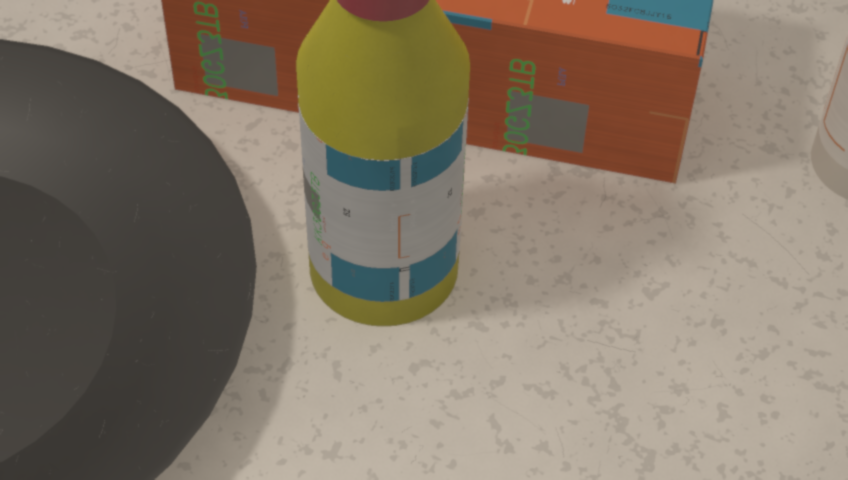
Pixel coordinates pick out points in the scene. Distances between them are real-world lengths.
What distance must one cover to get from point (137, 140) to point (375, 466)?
0.157 meters

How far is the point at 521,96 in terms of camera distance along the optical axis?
58.3 centimetres

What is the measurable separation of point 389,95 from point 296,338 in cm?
11.8

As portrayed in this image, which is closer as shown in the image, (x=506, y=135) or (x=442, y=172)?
(x=442, y=172)

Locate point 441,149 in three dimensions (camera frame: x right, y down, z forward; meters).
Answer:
(0.005, -0.028, 0.495)

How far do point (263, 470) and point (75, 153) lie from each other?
150 millimetres

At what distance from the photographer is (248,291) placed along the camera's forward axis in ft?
1.759

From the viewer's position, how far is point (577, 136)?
0.593m

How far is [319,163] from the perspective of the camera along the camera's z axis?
50.3 centimetres

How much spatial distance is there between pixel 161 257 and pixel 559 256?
14.3cm

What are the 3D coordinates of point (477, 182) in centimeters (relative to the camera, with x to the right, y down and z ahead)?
(2.0, -2.2, 60.0)

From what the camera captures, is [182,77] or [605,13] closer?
[605,13]

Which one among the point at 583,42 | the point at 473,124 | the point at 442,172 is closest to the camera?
the point at 442,172

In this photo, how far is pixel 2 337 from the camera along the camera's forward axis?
54.7 cm

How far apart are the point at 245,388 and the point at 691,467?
152 mm

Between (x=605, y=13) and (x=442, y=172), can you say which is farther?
(x=605, y=13)

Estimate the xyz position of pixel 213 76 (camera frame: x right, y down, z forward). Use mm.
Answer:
(-81, -63, 614)

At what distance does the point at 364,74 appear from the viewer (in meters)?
0.470

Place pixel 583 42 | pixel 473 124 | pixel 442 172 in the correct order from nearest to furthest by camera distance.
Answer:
pixel 442 172, pixel 583 42, pixel 473 124

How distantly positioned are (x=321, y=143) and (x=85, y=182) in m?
0.132

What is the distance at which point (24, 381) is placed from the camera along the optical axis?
536 millimetres

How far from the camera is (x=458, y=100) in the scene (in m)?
0.486

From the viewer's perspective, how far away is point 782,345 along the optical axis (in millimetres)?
556
